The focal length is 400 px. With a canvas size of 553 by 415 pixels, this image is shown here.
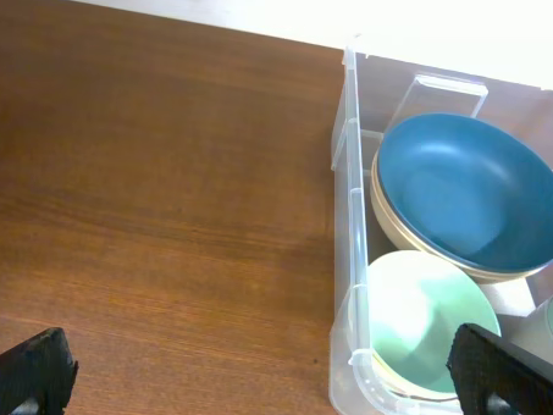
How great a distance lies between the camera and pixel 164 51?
0.596m

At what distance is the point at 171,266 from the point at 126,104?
0.250m

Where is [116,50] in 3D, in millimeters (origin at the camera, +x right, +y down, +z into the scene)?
(-239, -234, 581)

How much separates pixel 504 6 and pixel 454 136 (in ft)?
0.914

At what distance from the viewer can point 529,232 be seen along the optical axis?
1.373 ft

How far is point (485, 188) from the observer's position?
1.534 feet

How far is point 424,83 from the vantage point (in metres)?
0.471

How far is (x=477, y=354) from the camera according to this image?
86mm

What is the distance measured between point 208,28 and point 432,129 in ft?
1.319

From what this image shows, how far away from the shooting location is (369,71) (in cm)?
46.6

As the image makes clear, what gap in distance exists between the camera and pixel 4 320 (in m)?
0.336

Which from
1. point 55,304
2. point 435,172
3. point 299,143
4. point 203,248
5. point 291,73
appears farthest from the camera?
point 291,73

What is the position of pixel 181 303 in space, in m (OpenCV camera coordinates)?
(-0.090, 0.090, 0.370)

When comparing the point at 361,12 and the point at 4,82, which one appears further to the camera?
the point at 361,12

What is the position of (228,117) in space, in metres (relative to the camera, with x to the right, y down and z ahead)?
(-0.064, -0.120, 0.530)

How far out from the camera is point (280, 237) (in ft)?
1.411

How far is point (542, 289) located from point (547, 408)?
17.53 inches

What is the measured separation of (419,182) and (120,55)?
0.455 m

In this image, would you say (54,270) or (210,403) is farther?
(54,270)

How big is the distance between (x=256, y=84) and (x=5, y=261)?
0.389m

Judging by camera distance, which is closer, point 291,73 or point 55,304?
point 55,304

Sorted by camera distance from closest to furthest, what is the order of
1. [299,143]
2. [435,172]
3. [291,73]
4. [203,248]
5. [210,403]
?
[210,403]
[203,248]
[435,172]
[299,143]
[291,73]

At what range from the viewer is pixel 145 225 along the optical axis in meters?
0.414
